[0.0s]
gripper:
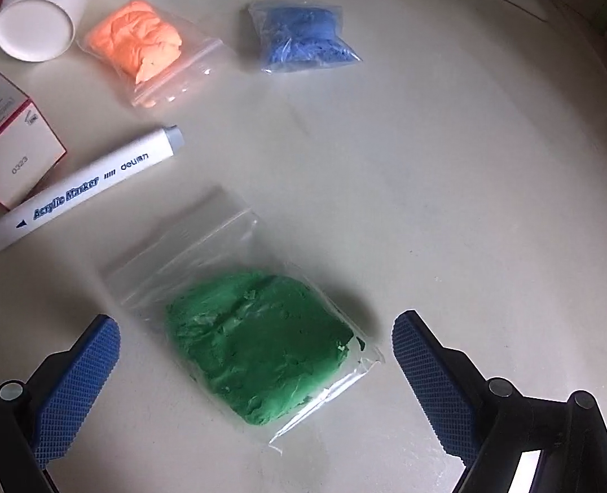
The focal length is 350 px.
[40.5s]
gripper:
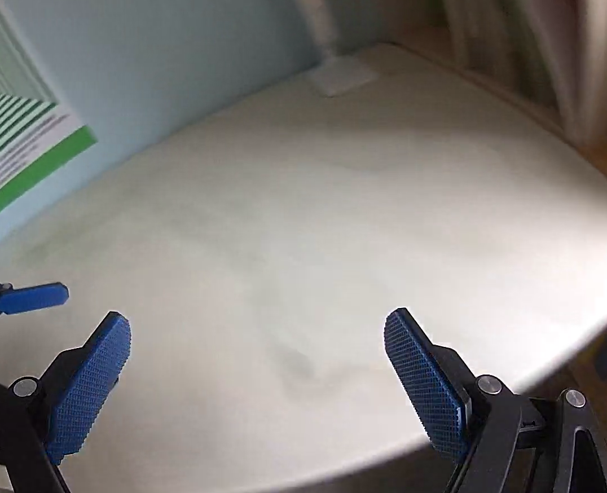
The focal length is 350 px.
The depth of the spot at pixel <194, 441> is 24.0 centimetres.
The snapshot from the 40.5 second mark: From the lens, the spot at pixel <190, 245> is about 40.1 centimetres away.
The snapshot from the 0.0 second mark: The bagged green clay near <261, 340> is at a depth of 10.2 centimetres.
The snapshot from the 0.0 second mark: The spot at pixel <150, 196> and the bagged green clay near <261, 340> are 7.0 centimetres apart.
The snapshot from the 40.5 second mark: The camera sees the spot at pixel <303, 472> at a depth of 20.5 centimetres.
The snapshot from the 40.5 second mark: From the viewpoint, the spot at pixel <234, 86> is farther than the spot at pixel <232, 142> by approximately 10.4 centimetres.
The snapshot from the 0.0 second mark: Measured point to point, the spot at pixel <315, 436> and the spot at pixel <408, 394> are 3.7 centimetres apart.
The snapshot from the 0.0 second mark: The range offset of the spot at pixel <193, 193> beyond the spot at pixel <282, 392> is 3.2 centimetres.
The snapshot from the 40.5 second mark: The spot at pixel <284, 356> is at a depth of 27.2 centimetres.
